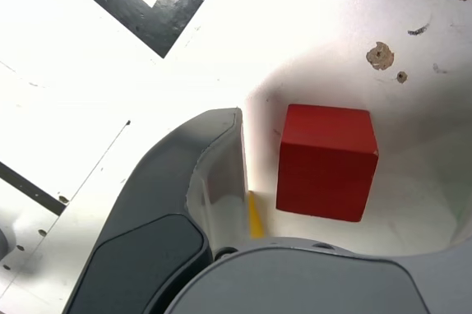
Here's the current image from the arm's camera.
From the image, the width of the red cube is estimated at 0.040 m.
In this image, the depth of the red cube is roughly 0.136 m.
